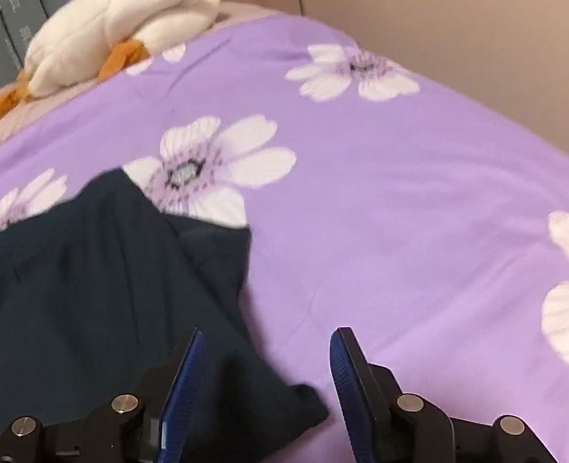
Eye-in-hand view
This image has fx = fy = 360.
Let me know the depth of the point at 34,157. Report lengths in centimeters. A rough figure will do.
51 cm.
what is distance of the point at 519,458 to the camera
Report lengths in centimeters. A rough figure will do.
5 cm.
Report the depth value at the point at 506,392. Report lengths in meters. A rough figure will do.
0.14 m.
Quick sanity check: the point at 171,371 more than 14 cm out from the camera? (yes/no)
No.
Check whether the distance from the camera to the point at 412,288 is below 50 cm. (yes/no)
Yes.
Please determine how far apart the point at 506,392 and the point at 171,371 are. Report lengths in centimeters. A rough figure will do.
16 cm.
